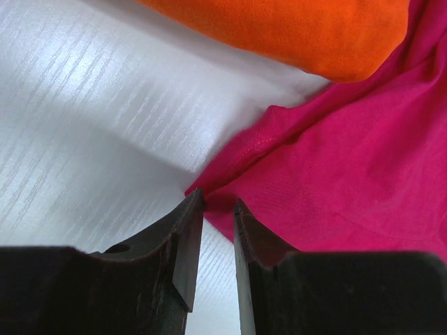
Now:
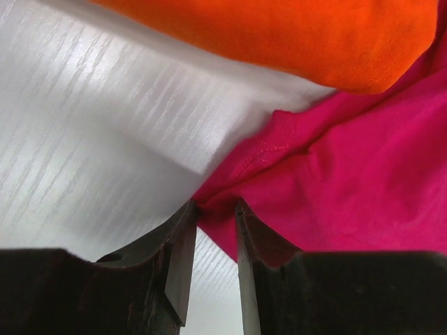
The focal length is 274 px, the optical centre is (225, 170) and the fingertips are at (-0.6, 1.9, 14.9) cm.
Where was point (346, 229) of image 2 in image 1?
[334, 209]
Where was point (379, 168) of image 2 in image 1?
[363, 153]
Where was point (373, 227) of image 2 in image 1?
[357, 206]
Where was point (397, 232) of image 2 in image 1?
[378, 211]
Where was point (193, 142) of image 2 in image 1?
[187, 143]
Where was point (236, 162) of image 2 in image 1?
[234, 153]
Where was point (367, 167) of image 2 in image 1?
[352, 152]
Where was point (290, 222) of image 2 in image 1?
[286, 205]
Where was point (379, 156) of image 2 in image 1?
[363, 142]
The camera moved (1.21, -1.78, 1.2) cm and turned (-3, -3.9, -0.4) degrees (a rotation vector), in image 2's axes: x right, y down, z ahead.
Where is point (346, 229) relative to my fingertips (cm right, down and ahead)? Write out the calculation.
In image 1: (334, 209)
Lens distortion: small
With the camera's turn undone = (334, 209) rotated by (3, 3.9, 0.4) degrees = (355, 196)
Disparity in y = 196 − 229 = -33 px
Pixels from centre = 196 − 170 = 26 px
Depth = (focal length × move down − pixels from centre × move ahead) ÷ disparity = (274 × (-1.78) − 26 × 1.2) ÷ (-33) = (-487.72 − 31.2) ÷ (-33) = -518.92 ÷ (-33) = 15.7 cm
Right of the camera = (x − centre x) × depth ÷ focal length = (346 − 225) × 15.7 ÷ 274 = 6.9 cm
Down from the camera = (y − centre y) × depth ÷ focal length = (229 − 170) × 15.7 ÷ 274 = 3.4 cm
Offset = (right, down, depth) − fingertips = (6.9, 3.4, 15.7) − (-0.6, 1.9, 14.9) = (7.5, 1.5, 0.8) cm
Would closing now pinch that exact spot? no
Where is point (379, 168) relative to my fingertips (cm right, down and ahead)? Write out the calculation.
In image 1: (363, 153)
Lens distortion: small
With the camera's turn undone = (363, 153) rotated by (3, 3.9, 0.4) degrees = (388, 139)
Disparity in y = 139 − 168 = -29 px
Pixels from centre = 139 − 170 = -31 px
Depth = (focal length × move down − pixels from centre × move ahead) ÷ disparity = (274 × (-1.78) − (-31) × 1.2) ÷ (-29) = (-487.72 − (-37.2)) ÷ (-29) = -450.52 ÷ (-29) = 15.5 cm
Right of the camera = (x − centre x) × depth ÷ focal length = (379 − 225) × 15.5 ÷ 274 = 8.7 cm
Down from the camera = (y − centre y) × depth ÷ focal length = (168 − 170) × 15.5 ÷ 274 = -0.1 cm
Offset = (right, down, depth) − fingertips = (8.7, -0.1, 15.5) − (-0.6, 1.9, 14.9) = (9.3, -2.0, 0.6) cm
Would closing now pinch that exact spot? no
